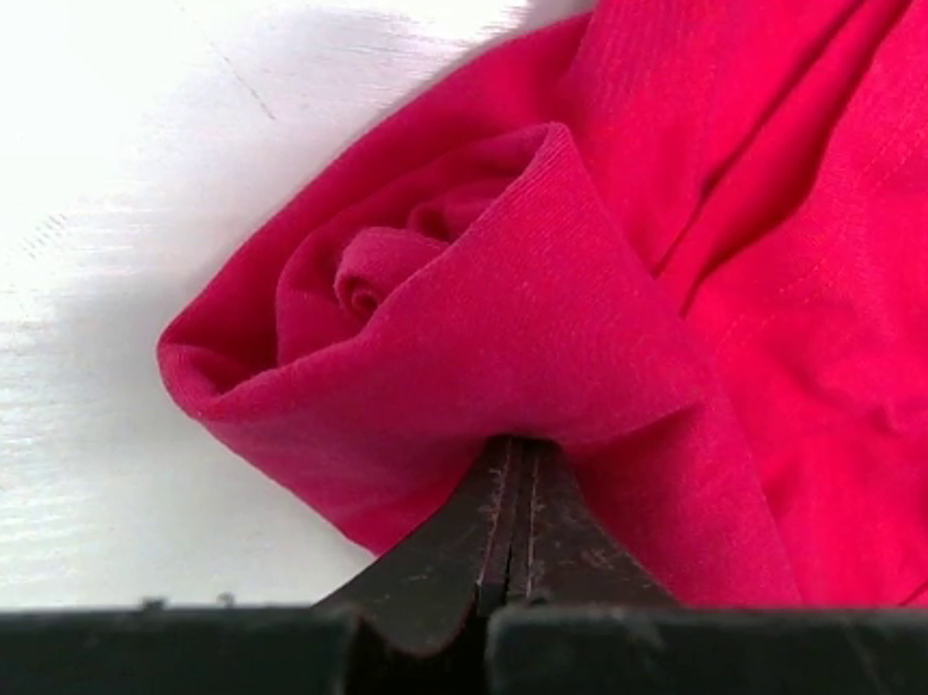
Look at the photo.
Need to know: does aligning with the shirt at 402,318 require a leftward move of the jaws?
yes

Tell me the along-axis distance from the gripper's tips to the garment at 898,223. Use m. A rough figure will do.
0.07 m

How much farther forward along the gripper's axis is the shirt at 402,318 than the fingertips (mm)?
5 mm

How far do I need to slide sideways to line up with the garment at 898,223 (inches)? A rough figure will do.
right 3 in

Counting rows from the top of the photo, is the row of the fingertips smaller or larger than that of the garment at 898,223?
larger

